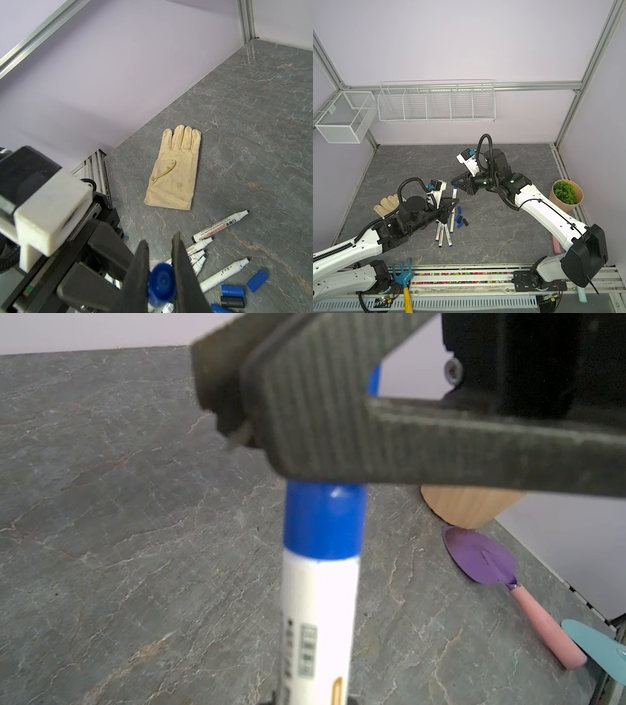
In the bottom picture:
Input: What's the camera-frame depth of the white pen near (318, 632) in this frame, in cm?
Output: 6.0 centimetres
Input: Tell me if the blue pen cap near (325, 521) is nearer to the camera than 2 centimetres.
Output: no
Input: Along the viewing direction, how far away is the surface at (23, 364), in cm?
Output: 44.6 centimetres
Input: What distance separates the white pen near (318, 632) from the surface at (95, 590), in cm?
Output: 31.9 centimetres
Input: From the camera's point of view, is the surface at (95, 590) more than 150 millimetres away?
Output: yes
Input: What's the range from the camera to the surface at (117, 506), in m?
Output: 0.373 metres
